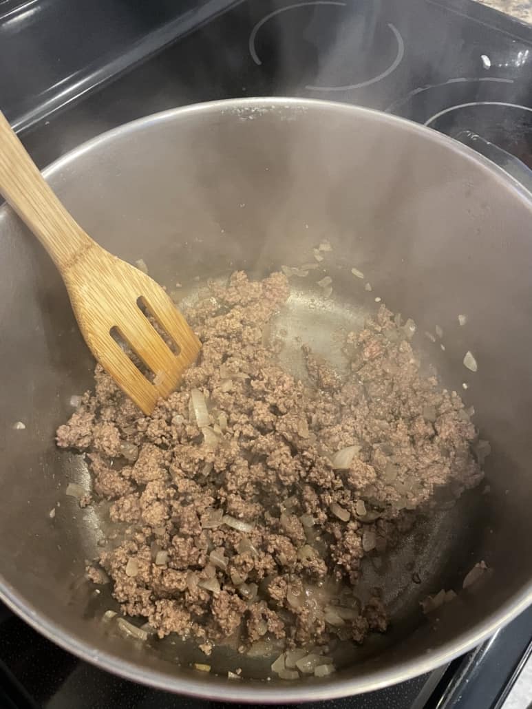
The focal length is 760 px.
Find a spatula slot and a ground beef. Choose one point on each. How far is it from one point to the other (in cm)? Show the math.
Spatula slot: pixel (157, 325), depth ≈ 39.4 cm
Ground beef: pixel (267, 476), depth ≈ 37.4 cm
Difference in the image plane ≈ 9.4 cm
Depth difference = 39.4 - 37.4 = 2.0 cm
Total distance = sqrt(difference in the image plane^2 + depth difference^2) = sqrt(9.4^2 + 2.0^2) = 9.6 cm
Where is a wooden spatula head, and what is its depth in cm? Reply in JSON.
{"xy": [129, 320], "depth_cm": 37.2}
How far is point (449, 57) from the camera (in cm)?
43.6
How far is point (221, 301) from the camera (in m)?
0.434
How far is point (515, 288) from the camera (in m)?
0.352
